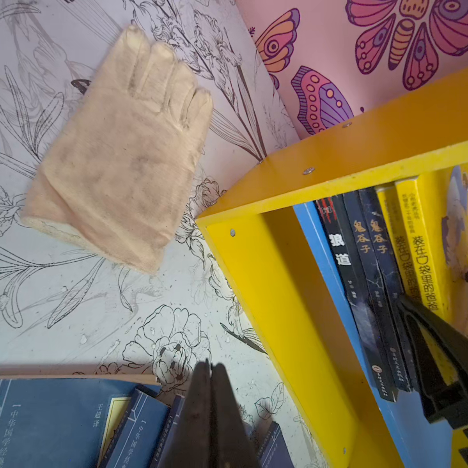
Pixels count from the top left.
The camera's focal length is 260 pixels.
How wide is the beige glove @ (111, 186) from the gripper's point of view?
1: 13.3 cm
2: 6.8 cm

1

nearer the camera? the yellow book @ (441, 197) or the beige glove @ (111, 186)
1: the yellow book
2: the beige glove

1

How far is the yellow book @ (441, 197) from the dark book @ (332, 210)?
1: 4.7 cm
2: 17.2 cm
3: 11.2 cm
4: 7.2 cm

4

